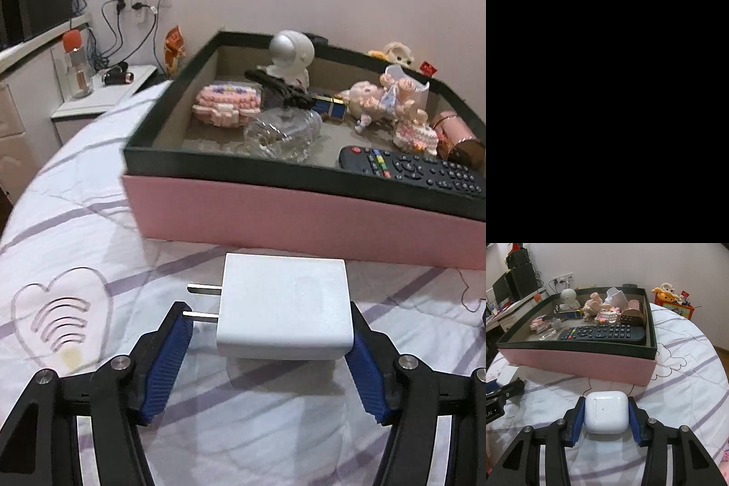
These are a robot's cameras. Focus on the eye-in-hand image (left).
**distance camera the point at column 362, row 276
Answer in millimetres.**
148 millimetres

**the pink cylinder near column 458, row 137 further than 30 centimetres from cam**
no

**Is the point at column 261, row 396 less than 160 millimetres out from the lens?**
yes

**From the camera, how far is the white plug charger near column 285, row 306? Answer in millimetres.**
100 millimetres

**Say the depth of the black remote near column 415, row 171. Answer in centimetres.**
18.1 centimetres

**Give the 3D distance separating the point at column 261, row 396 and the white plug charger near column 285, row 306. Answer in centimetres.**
4.5 centimetres

